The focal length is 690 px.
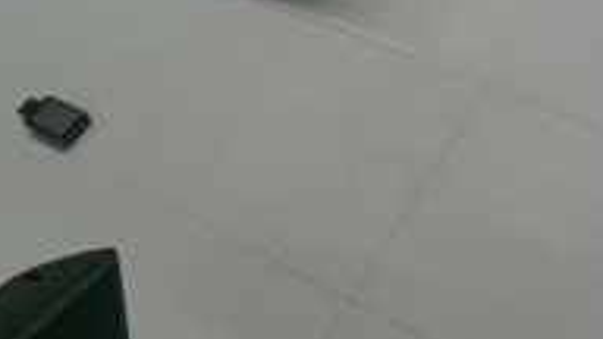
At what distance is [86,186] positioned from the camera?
25.2 cm

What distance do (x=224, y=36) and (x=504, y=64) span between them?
0.109 m

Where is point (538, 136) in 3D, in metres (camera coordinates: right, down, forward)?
(0.080, -0.011, 0.225)

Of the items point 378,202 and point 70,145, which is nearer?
point 378,202

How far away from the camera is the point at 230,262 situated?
223 millimetres

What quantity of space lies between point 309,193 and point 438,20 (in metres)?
0.087

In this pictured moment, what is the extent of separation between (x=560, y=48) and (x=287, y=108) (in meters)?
0.102

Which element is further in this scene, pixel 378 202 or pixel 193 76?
pixel 193 76

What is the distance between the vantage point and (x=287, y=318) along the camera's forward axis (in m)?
0.209

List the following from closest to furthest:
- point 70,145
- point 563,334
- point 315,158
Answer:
point 563,334 < point 315,158 < point 70,145

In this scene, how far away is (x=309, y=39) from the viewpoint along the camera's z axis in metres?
0.269

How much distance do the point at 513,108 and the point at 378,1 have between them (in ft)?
0.239

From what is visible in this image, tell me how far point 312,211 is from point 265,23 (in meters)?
0.089

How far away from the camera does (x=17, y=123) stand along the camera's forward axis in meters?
0.275

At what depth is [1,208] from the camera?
0.255m

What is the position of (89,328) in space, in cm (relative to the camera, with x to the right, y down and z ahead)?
(-2.4, 1.8, 8.1)

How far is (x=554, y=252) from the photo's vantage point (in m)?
0.201

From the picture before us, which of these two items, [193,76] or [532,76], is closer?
[532,76]

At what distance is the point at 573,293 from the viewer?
193 millimetres

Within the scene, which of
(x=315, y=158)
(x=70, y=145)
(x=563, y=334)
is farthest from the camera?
(x=70, y=145)

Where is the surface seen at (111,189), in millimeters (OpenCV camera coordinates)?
(-65, 8, 249)

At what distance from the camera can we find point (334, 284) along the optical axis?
0.693 feet

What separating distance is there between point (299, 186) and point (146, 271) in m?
0.057
